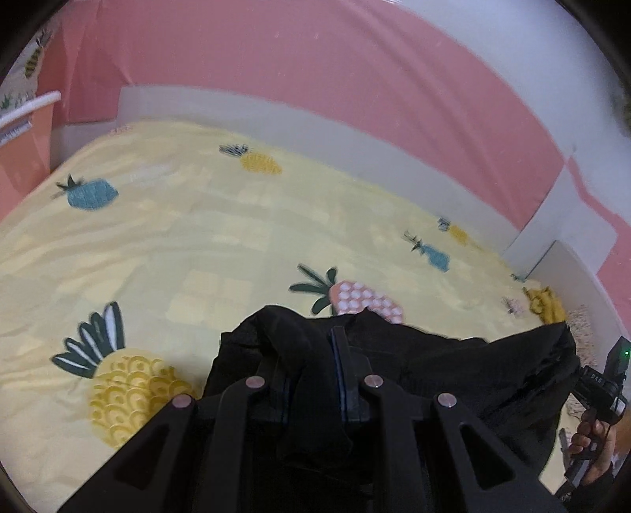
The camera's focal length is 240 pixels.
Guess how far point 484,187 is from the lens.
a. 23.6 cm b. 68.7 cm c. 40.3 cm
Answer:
b.
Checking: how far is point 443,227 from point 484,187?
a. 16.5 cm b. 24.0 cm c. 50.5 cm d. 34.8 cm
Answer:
b.
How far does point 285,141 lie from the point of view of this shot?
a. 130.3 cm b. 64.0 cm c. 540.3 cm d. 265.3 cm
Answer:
b.
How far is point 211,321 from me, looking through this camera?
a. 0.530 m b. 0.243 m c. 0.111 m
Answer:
b.
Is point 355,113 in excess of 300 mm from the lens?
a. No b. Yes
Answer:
b.
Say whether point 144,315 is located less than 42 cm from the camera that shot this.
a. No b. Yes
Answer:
b.
